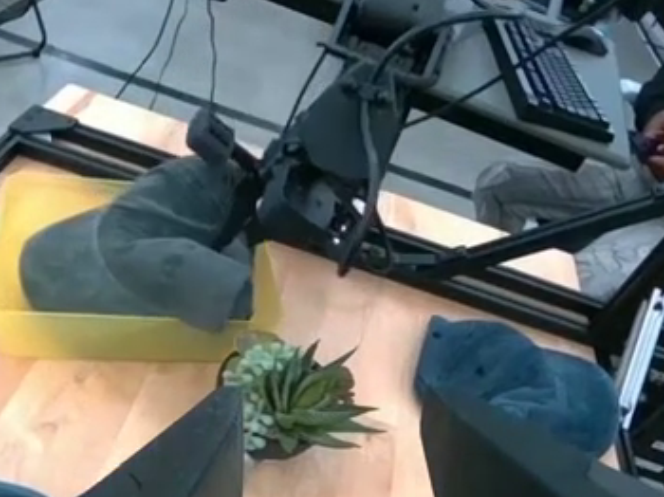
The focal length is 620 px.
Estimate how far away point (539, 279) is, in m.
0.766
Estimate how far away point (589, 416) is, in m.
0.596
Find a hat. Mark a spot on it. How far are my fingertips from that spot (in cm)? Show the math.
Where the fingertips would meet: at (325, 406), depth ≈ 11.0 cm
Hat: at (484, 365), depth ≈ 62.4 cm
Forward = object depth - fingertip depth = 62.4 - 11.0 = 51.4 cm
Right of the fingertips ≈ 21.0 cm
Down from the fingertips ≈ 4.9 cm
Straight-line distance = √(forward² + right² + down²) = √(51.4² + 21.0² + 4.9²) = 55.7 cm
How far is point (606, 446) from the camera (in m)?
0.599
